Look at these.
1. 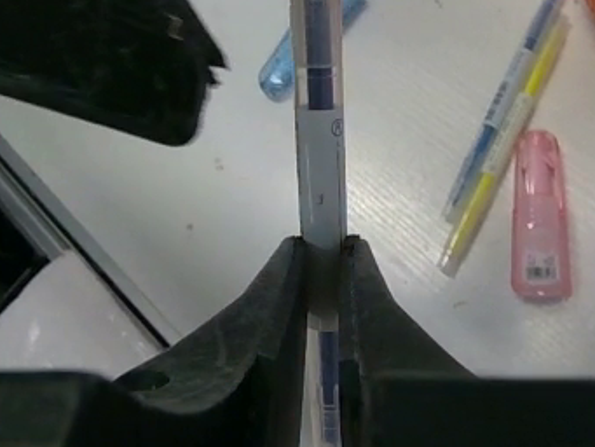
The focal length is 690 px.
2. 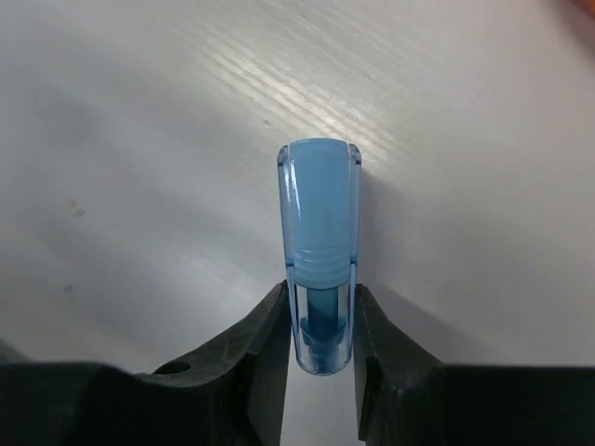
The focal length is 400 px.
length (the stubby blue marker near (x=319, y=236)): 84 millimeters.
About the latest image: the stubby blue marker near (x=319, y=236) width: 25 millimeters.
